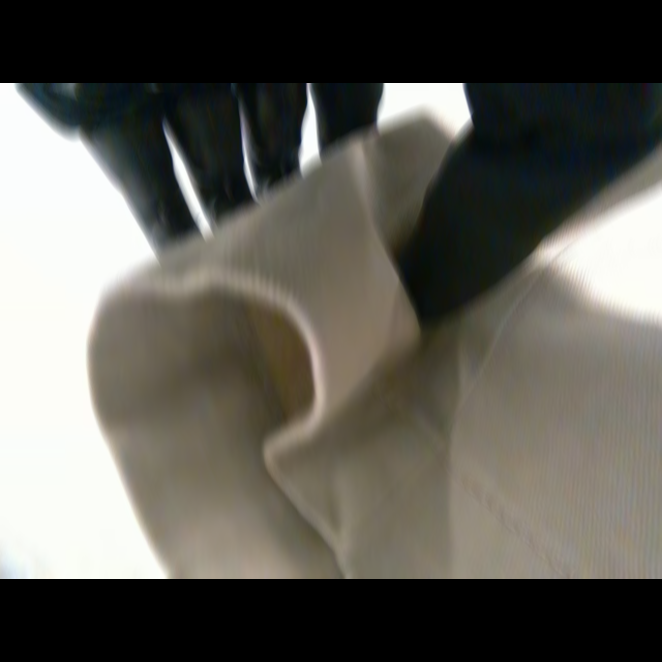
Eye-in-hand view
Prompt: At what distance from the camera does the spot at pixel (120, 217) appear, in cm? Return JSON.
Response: {"result_cm": 60}

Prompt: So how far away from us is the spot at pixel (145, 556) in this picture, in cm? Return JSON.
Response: {"result_cm": 53}

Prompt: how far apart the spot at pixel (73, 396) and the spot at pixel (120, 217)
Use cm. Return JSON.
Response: {"result_cm": 27}

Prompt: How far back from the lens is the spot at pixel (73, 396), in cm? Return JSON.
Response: {"result_cm": 55}

